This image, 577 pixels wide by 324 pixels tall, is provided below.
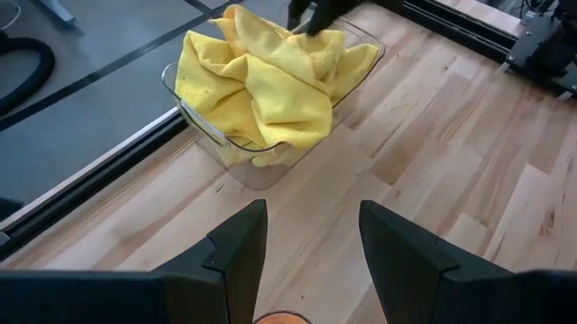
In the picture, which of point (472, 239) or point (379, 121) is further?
point (379, 121)

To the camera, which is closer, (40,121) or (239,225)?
(239,225)

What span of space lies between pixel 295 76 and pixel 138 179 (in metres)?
0.242

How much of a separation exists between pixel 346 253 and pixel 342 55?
0.759ft

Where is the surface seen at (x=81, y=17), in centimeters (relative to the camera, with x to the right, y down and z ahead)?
(-139.0, -98.2, 192.1)

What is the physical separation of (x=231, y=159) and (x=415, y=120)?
29.6cm

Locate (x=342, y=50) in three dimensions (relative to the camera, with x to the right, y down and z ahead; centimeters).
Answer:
(5.9, -12.9, 33.0)

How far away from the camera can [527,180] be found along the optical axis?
1.362 ft

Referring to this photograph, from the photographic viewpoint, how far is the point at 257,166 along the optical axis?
397mm

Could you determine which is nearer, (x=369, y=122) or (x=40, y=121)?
(x=369, y=122)

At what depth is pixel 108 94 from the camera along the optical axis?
1.589 m

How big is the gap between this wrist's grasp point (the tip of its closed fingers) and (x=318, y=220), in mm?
262

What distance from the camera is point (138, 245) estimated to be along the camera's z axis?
1.098 ft

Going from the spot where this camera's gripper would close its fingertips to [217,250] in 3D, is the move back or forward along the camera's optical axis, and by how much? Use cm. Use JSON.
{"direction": "back", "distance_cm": 4.3}

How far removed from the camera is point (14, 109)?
1.492 m

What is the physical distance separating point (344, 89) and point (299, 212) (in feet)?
0.533

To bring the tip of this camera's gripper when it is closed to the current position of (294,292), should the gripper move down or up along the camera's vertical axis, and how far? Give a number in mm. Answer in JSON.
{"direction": "down", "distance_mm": 121}

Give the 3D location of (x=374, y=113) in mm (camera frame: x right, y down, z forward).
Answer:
(134, -81, 466)

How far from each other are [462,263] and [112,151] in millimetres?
425

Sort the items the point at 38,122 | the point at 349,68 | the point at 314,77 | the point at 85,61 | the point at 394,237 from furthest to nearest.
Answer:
the point at 85,61
the point at 38,122
the point at 349,68
the point at 314,77
the point at 394,237

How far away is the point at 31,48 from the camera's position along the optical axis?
169.4 cm

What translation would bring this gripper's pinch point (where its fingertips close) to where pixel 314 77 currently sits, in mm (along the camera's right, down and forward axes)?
(15, -112, 203)

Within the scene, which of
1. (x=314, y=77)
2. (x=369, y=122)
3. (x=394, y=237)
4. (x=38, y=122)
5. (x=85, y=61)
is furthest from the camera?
(x=85, y=61)

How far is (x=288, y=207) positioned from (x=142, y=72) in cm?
168.3

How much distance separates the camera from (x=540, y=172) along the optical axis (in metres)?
0.424

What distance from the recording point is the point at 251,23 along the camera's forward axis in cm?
33.4

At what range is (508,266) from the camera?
1.141 ft
